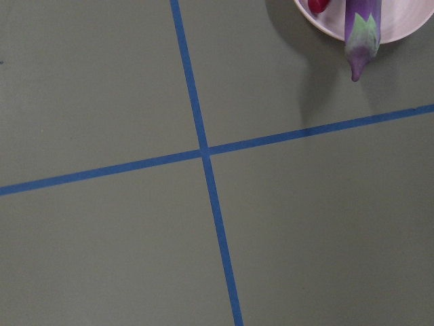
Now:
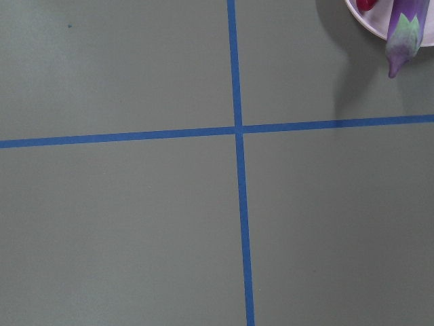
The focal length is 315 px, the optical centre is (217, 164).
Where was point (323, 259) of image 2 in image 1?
[339, 242]
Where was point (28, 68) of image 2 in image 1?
out of view
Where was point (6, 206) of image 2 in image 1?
out of view
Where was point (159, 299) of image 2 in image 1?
[172, 301]
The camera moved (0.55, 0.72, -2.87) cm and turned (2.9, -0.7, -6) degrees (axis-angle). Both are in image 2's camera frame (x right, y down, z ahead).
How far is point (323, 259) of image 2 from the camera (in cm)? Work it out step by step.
In image 1: (339, 242)
Lens distortion: small
Corrected for the turn = (339, 242) rotated by (-2.9, 0.7, 6) degrees = (335, 272)
Parallax in y = 272 - 259 = 13 px
Pixels from centre = 272 - 164 = 108 px
Depth = (focal length · move down - pixels from centre · move ahead) / parallax = (315 · 0.72 - 108 · (-2.87)) / 13 = (226.8 - (-309.96)) / 13 = 536.76 / 13 = 41.3 cm
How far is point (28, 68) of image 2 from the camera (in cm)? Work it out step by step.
In image 1: out of view, so can't triangulate
Estimated depth ≈ 42.6 cm
